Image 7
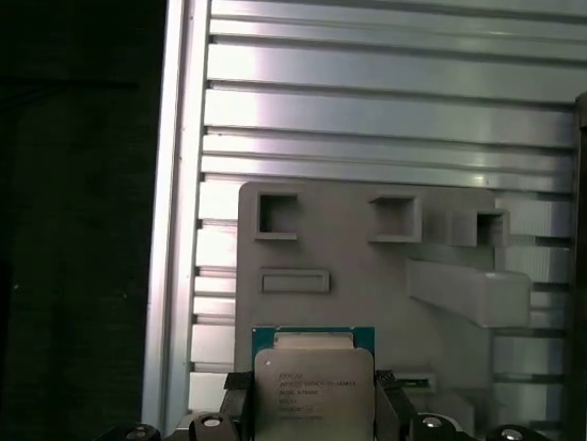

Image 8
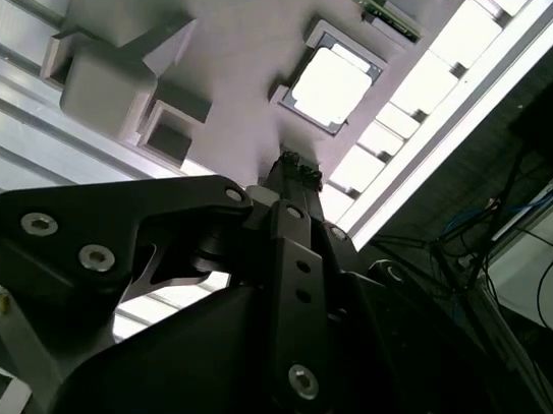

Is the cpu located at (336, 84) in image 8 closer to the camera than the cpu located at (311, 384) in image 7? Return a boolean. False
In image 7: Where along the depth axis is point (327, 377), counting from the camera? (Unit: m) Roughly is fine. Roughly 0.15 metres.
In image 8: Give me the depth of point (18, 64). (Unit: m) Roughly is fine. Roughly 0.28 metres.
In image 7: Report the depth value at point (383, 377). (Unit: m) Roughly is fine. Roughly 0.15 metres.
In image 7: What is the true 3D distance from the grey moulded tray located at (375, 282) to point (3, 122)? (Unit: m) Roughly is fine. Roughly 1.24 metres.
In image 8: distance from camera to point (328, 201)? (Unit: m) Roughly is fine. Roughly 0.35 metres.
